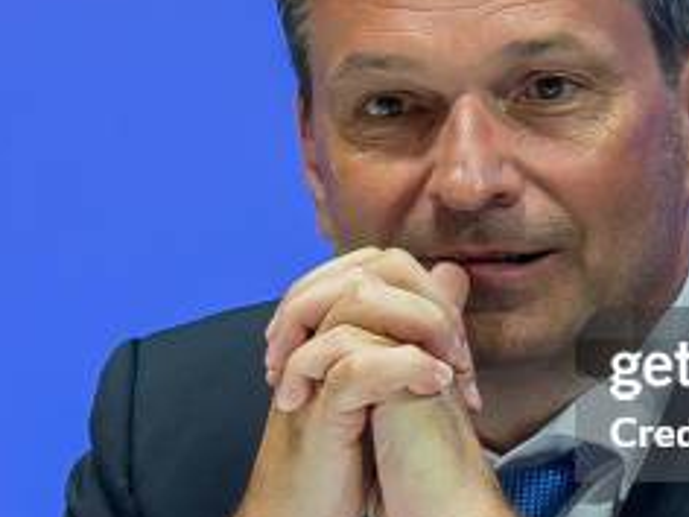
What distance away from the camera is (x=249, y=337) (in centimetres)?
577

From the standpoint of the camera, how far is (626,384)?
151 inches

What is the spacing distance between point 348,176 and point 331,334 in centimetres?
63

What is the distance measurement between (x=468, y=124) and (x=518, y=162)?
5 cm

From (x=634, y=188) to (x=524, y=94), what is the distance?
0.13 metres

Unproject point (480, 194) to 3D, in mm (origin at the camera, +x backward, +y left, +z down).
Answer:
(-4991, -117, -55)

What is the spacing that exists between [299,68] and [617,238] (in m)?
0.48

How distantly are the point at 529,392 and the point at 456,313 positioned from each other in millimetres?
434

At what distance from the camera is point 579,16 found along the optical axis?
5.12 m

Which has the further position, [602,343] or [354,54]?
[354,54]

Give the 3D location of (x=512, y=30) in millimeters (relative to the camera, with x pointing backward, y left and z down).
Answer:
(-5059, -147, -199)

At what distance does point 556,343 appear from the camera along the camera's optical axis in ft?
16.7

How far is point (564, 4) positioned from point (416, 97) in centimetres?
16

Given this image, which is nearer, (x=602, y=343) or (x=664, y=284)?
(x=602, y=343)

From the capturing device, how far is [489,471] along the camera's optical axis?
14.7 feet

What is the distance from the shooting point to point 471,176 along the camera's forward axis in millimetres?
4979

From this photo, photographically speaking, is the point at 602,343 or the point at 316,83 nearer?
the point at 602,343

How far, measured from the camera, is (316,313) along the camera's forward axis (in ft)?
15.1

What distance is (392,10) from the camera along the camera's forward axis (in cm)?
515

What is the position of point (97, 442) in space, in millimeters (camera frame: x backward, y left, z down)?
(-5576, 237, 177)

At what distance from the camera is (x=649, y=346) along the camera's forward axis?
374cm
